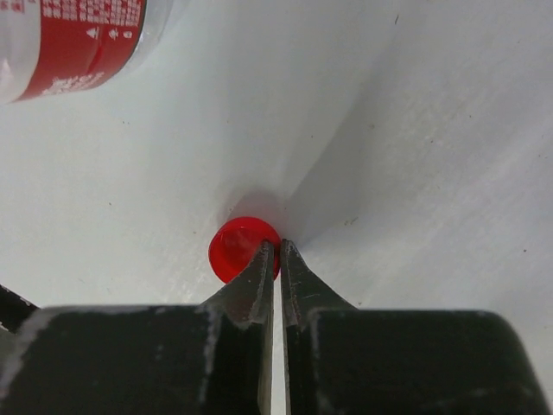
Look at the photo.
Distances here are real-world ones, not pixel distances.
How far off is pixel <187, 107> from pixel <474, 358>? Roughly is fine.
13 cm.
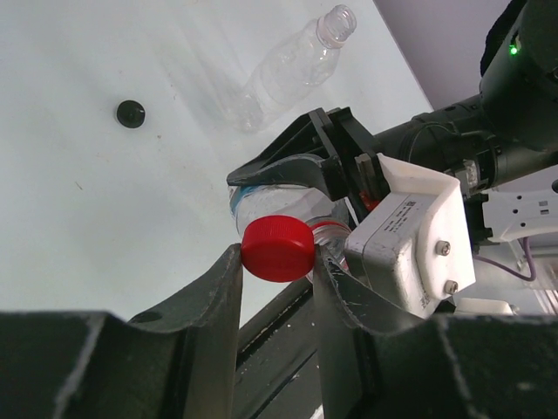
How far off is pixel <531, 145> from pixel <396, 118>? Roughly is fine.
49 cm.
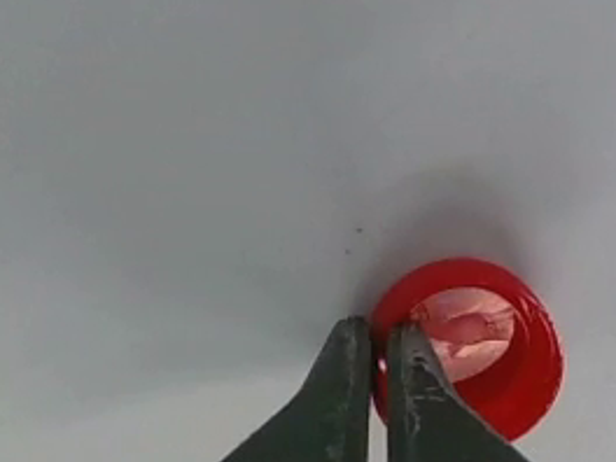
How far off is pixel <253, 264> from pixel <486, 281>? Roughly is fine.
4 cm.
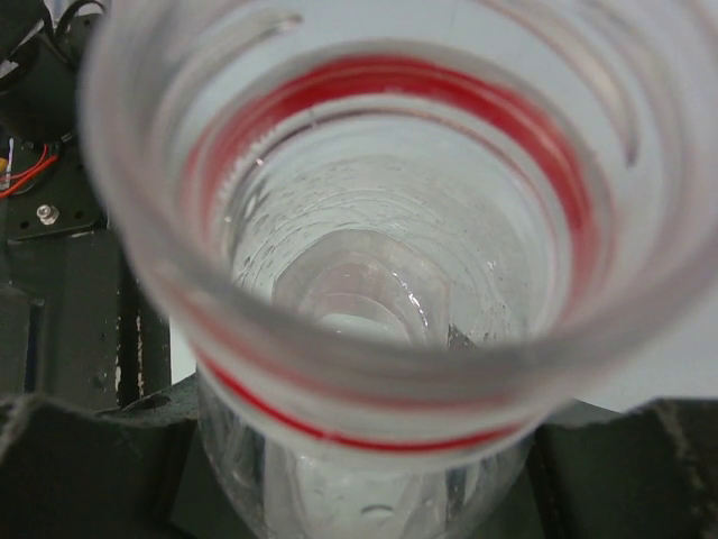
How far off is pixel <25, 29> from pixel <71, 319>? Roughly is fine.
18 cm.
